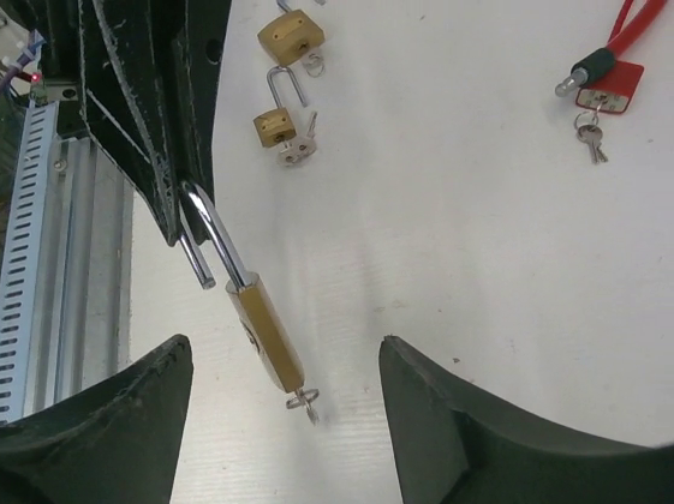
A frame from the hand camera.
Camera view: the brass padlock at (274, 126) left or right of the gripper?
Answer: Left.
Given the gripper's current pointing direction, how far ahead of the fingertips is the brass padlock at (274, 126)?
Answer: 26.8 cm.
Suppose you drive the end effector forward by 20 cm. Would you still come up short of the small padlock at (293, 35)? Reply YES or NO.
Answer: YES.
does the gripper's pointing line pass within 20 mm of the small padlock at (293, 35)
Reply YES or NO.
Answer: NO.
